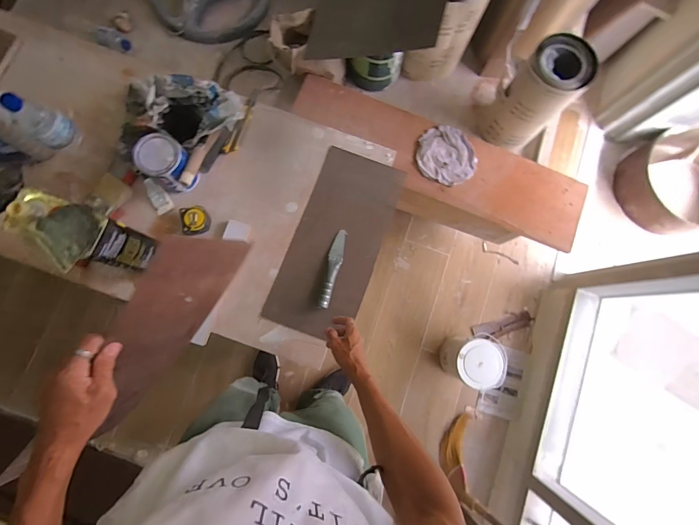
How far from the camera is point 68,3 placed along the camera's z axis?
3.881 ft

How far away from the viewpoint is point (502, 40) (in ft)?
3.52

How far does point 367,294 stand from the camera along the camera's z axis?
1394 mm

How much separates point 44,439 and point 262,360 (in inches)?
36.07

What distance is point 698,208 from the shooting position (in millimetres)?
1683

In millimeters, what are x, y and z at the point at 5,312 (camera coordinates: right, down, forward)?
(-1375, 199, 1349)

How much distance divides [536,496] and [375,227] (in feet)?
3.64

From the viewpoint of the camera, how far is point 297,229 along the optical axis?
2.864 feet

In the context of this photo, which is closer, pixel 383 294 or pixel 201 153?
pixel 201 153

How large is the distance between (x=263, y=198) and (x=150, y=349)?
1.579 ft

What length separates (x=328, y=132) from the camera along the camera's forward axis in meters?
0.92

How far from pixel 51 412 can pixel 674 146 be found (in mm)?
2229

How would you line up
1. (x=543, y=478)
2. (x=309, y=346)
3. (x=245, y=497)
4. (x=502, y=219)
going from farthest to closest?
(x=543, y=478), (x=502, y=219), (x=309, y=346), (x=245, y=497)

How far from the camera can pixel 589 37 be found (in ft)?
4.69

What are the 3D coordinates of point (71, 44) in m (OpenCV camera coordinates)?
(-0.784, -0.614, 0.952)

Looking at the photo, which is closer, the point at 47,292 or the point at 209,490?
the point at 209,490

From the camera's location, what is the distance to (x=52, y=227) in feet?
1.97

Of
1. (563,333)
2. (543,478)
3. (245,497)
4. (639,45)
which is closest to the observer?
(245,497)

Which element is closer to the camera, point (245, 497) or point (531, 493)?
point (245, 497)

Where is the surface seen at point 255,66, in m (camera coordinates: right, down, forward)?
(-0.321, -0.672, 1.160)

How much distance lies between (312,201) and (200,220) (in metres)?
0.28

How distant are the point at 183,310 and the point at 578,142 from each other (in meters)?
1.85

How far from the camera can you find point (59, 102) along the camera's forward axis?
891 mm
